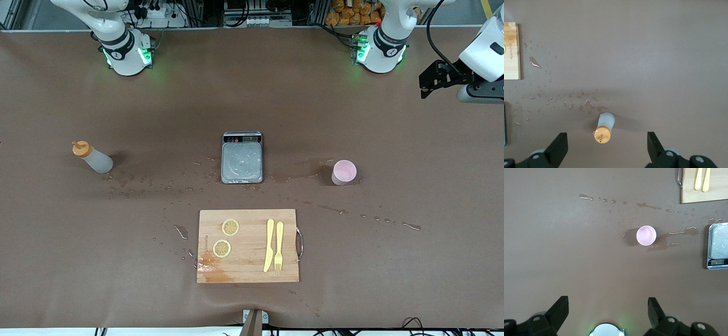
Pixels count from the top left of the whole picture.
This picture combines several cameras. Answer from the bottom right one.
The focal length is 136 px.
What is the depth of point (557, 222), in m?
0.608
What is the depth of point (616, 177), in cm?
55.8
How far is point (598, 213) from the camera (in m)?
0.594
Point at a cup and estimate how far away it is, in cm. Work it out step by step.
Pixel: (646, 235)
Edge pixels: (636, 235), (656, 235)
Apparent span = 656 - 636 = 20 px
True span ≈ 8.2 cm
Distance = focal length * true span / apparent span = 136 * 8.2 / 20 = 55.8 cm
